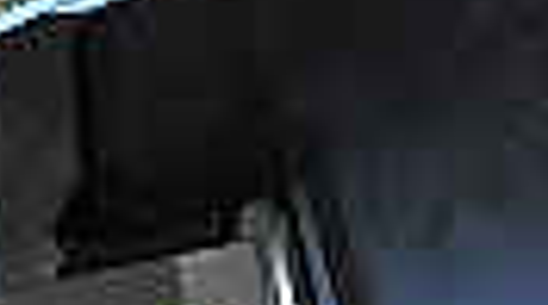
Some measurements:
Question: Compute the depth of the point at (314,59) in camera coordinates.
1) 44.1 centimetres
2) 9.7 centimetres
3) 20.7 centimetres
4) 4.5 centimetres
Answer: 1)

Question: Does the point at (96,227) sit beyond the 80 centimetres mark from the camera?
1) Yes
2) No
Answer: 2)

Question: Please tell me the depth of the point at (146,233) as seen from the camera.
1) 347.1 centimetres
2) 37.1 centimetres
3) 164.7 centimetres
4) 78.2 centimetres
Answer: 2)

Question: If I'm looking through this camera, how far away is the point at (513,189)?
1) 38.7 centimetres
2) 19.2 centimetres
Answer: 1)

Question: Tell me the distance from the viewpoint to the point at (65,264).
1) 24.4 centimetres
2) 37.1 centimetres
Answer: 2)

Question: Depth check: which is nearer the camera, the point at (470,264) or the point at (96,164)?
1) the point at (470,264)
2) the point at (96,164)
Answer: 1)

